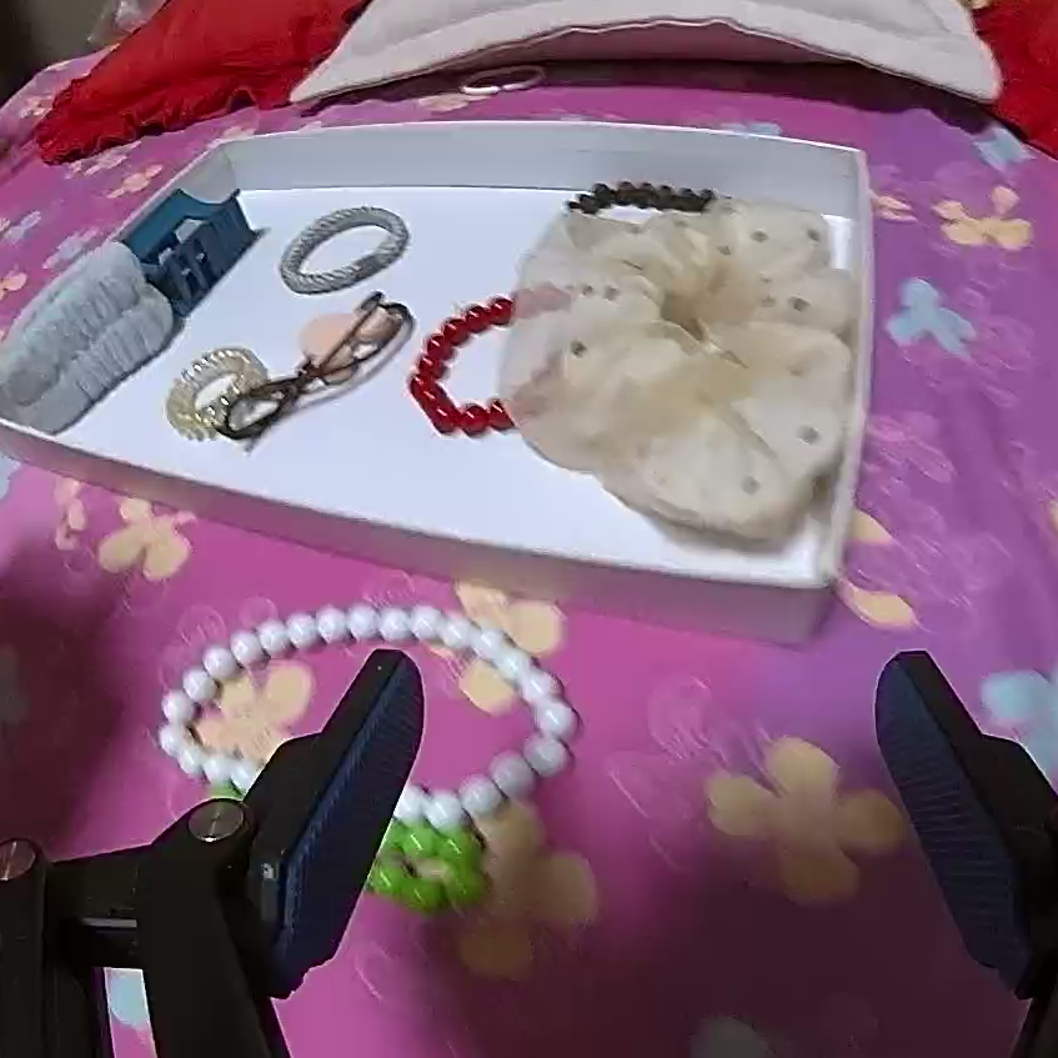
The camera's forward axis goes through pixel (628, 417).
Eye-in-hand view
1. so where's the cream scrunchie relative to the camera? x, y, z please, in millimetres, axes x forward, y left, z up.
215, -11, 30
